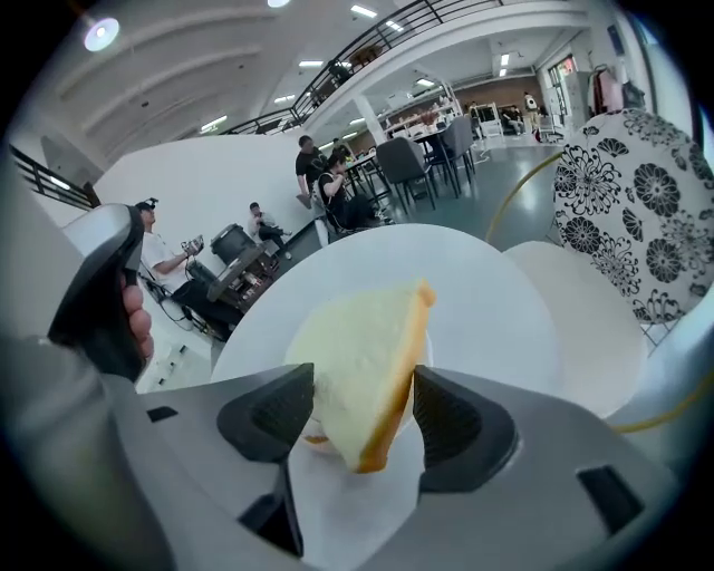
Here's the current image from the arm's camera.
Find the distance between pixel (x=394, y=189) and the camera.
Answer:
~2.8 m.
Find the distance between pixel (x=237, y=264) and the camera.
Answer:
~1.2 m.
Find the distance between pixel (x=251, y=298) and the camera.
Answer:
~1.4 m.
